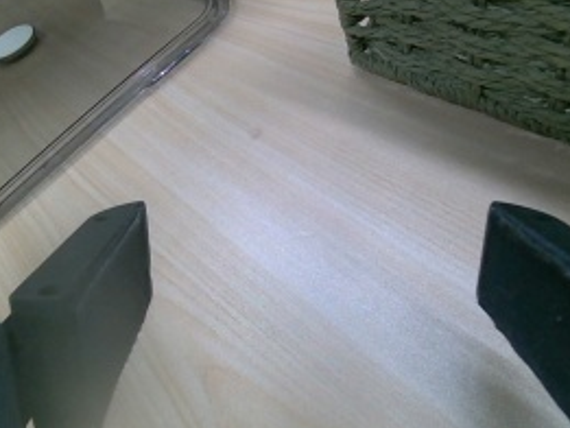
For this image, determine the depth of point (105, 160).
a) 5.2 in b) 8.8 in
b)
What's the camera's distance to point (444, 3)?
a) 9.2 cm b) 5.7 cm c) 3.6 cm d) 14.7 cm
d)
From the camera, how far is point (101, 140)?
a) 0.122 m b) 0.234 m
b)
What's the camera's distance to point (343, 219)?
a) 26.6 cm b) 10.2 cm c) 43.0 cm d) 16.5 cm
d)
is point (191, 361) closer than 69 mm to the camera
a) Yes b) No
b)
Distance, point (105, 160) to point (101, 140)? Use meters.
0.016 m.
